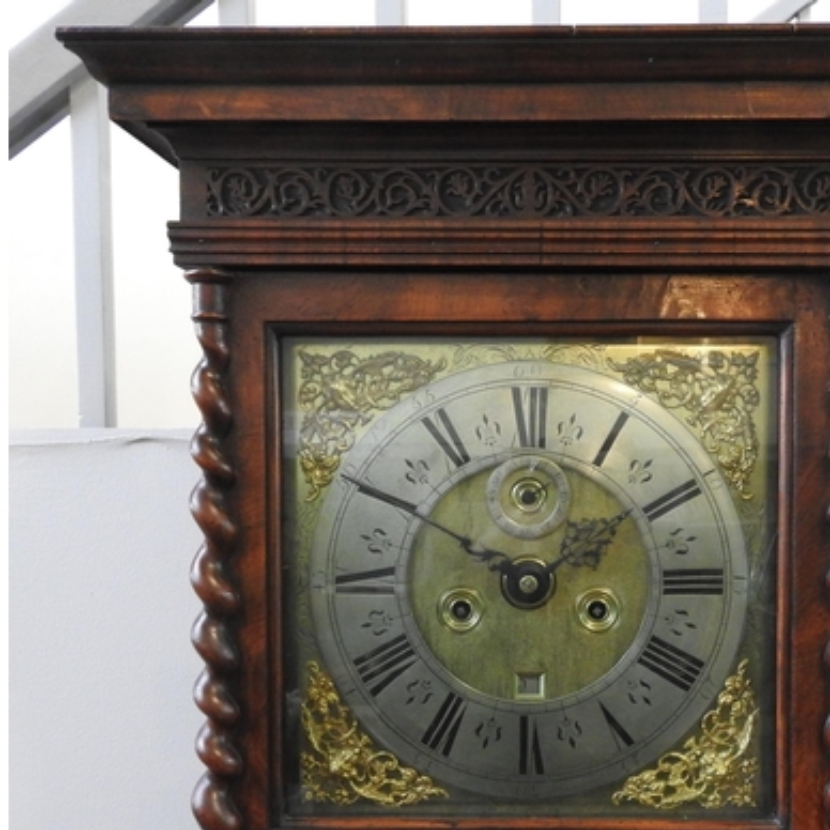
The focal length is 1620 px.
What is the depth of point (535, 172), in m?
0.922
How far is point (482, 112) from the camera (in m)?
0.897
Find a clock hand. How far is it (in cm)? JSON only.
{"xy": [428, 520], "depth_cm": 94.8}
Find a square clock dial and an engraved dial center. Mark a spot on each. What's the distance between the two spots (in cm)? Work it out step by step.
Square clock dial: at (531, 574), depth ~ 94.5 cm
Engraved dial center: at (529, 578), depth ~ 94.5 cm
Gap in the image plane ~ 0.3 cm
Depth gap = 94.5 - 94.5 = 0.0 cm
Total distance = sqrt(gap in the image plane**2 + depth gap**2) = sqrt(0.3**2 + 0.0**2) = 0.3 cm
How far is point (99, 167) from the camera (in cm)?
116.4
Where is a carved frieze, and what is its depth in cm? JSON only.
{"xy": [533, 193], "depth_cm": 92.2}
